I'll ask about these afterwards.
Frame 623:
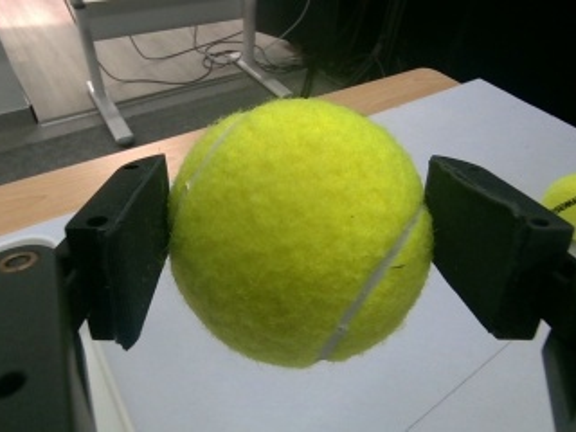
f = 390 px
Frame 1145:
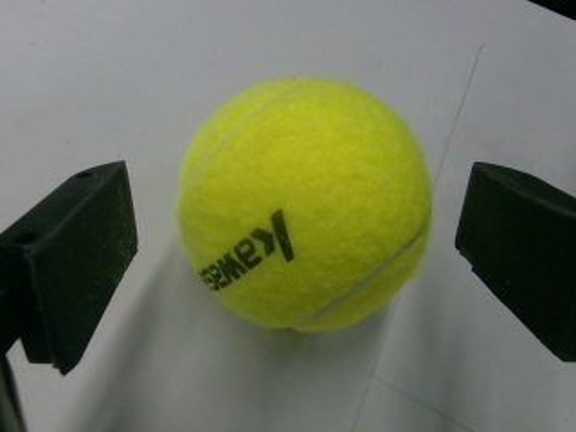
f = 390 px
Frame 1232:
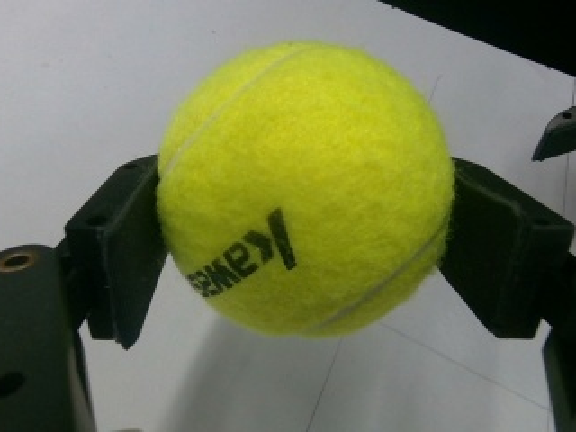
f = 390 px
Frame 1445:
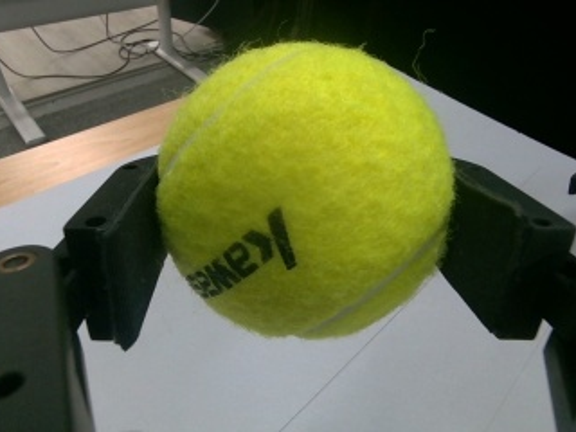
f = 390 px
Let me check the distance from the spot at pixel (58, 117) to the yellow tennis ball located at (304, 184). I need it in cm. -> 180.5
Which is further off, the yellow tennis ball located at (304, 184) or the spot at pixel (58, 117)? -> spot at pixel (58, 117)
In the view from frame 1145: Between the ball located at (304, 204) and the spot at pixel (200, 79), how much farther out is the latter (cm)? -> 8.8
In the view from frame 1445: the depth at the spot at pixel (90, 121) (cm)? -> 157.2
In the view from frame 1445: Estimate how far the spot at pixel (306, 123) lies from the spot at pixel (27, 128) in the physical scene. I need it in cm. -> 168.6
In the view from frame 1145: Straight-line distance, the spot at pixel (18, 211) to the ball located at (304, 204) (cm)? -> 10.1
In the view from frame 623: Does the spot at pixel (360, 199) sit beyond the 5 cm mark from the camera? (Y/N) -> Y
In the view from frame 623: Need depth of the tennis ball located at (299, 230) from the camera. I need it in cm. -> 8.6
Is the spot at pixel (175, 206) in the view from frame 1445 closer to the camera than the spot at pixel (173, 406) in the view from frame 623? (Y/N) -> Y
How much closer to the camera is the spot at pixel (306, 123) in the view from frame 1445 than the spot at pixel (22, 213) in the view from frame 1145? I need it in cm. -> 4.8
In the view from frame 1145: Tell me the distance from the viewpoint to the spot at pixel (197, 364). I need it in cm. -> 11.4
